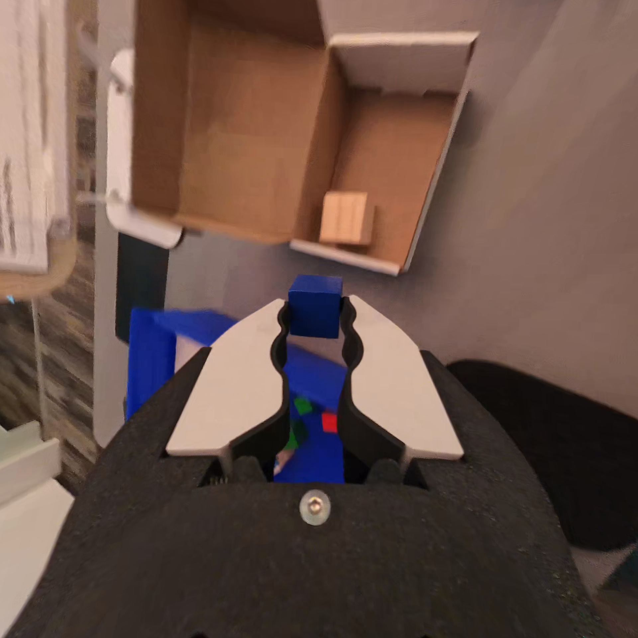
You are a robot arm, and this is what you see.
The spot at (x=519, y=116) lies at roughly 0.208 m from the camera.
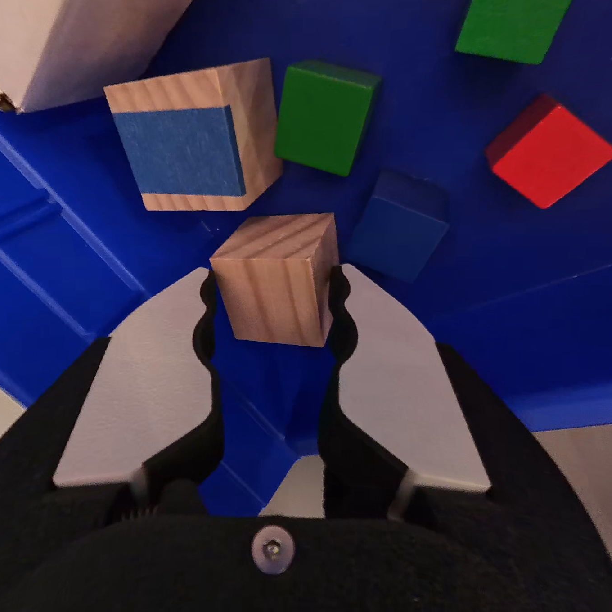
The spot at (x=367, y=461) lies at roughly 0.069 m from the camera.
